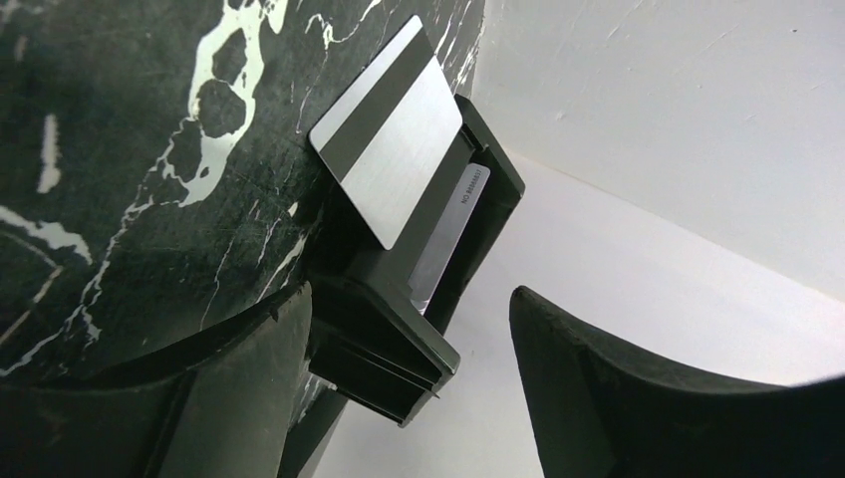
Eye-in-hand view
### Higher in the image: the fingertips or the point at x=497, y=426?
The fingertips.

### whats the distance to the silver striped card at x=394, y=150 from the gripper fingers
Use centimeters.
About 5.5 centimeters.

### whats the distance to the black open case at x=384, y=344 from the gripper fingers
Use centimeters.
About 4.8 centimeters.

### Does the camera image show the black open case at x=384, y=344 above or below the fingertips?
Below.

